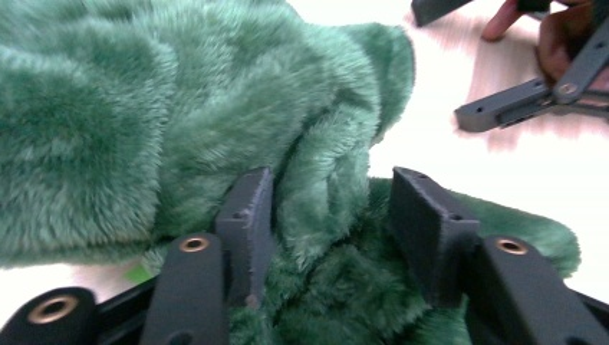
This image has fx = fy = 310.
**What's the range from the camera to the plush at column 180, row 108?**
0.104 meters

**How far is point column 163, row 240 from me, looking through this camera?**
0.096 meters

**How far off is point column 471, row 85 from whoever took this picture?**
0.202 meters

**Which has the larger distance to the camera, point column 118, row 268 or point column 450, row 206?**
point column 118, row 268

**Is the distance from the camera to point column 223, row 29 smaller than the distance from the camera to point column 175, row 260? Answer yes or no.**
no

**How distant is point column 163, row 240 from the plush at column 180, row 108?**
0.043 meters

